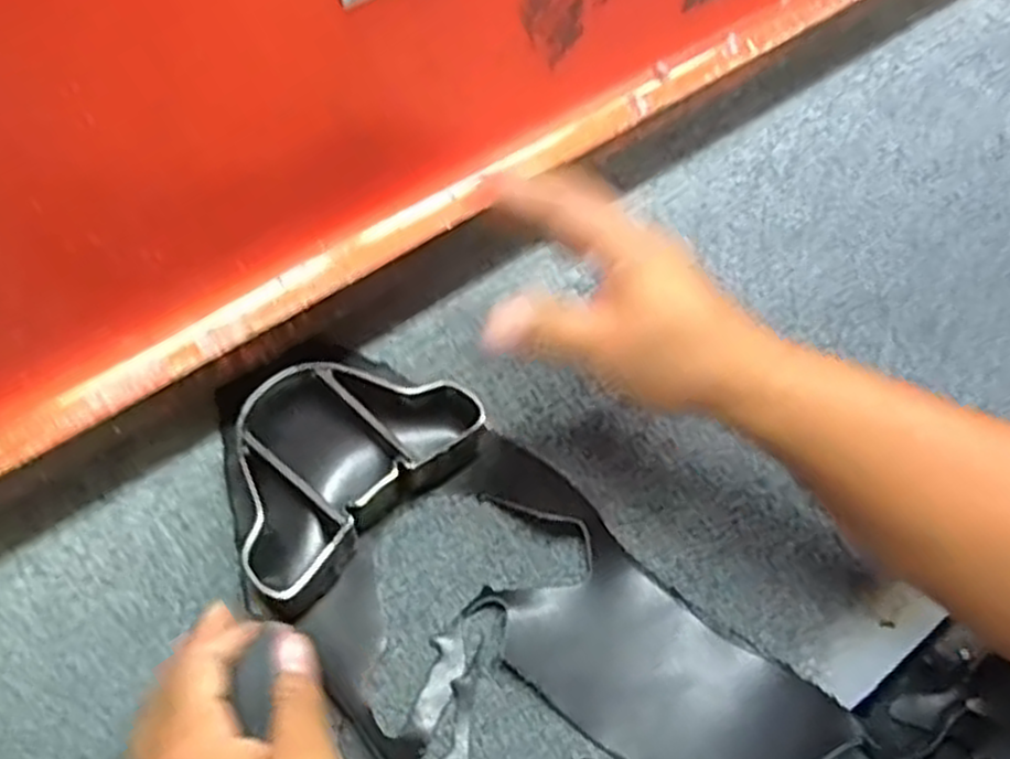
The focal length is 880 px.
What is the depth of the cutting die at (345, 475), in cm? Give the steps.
Opposite edges: (253, 587), (467, 389)
Actual span ≈ 14.3 cm
Span in the image = √((467 - 253)² + (587 - 389)²) = 292 px
Distance = focal length × actual span / span in the image = 880 × 14.3 / 292 = 43.1 cm
